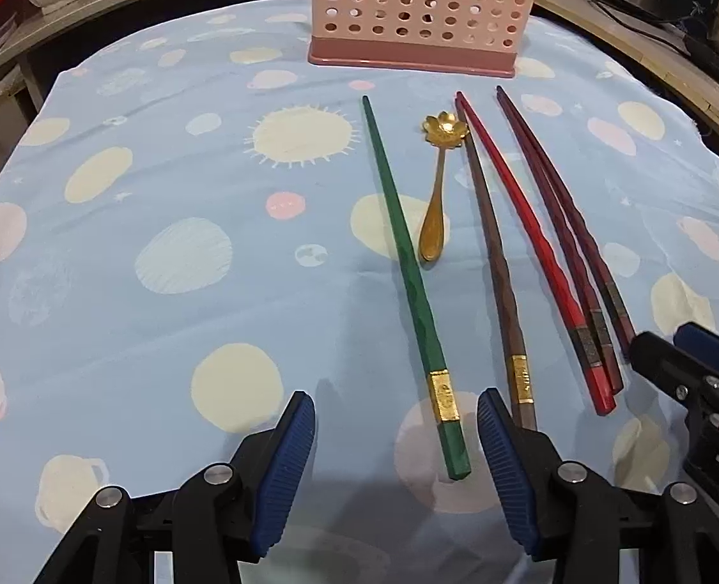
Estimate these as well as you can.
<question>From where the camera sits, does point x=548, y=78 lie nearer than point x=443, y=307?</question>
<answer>no</answer>
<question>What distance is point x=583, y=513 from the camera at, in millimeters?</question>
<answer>58 millimeters</answer>
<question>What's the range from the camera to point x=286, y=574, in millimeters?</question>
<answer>102 millimeters</answer>
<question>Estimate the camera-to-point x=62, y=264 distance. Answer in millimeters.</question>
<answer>166 millimeters</answer>
